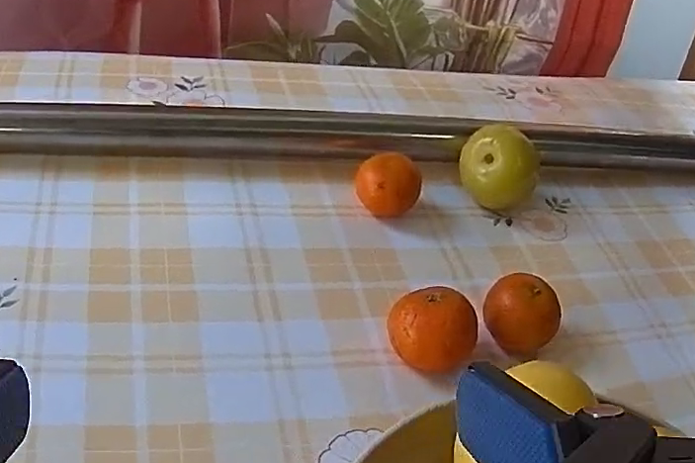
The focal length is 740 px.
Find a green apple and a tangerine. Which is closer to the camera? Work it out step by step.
Green apple: pixel (497, 162), depth ≈ 39.5 cm
Tangerine: pixel (431, 327), depth ≈ 29.9 cm
Compare the depths: 29.9 < 39.5
Closer: tangerine
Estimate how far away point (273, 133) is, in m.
0.420
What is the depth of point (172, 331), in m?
0.319
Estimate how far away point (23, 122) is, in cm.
39.9
